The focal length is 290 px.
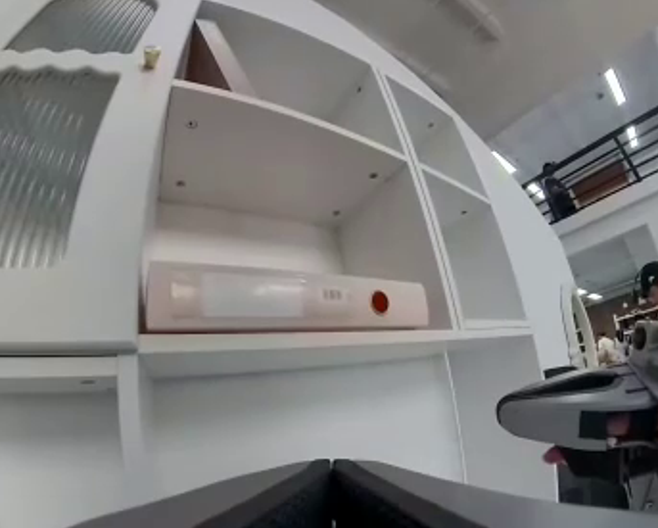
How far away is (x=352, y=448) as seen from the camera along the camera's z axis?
1.535 feet

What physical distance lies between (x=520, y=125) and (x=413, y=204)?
549.9cm

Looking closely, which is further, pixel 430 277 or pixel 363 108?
pixel 363 108

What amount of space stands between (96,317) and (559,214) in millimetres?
5049

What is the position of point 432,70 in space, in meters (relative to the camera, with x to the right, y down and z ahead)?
(1.504, -2.969, 3.962)

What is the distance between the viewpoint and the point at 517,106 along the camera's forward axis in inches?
159.39

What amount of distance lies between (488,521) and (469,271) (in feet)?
2.239

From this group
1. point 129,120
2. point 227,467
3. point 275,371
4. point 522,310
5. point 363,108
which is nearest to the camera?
point 129,120

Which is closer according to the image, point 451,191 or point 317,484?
point 317,484

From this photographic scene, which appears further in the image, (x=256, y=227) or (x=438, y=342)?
(x=256, y=227)

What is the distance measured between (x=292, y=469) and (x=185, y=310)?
0.160 metres

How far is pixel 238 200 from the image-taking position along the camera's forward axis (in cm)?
52.2

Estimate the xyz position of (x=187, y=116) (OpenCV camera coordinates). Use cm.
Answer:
(-18.0, -19.5, 34.6)

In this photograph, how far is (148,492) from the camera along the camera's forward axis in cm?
14.3

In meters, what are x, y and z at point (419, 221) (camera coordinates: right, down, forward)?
(0.144, -0.071, 0.460)

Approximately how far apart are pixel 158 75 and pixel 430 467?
83.9 centimetres

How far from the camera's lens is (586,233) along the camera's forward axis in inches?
127.36

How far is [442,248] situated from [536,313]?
1.125 m

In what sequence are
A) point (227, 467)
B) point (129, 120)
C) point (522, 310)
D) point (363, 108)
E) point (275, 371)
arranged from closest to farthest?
1. point (129, 120)
2. point (227, 467)
3. point (275, 371)
4. point (522, 310)
5. point (363, 108)

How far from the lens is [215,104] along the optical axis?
34.2 cm

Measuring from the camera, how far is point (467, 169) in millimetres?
694

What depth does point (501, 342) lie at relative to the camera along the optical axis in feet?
1.920

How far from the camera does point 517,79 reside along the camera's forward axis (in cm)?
376.7
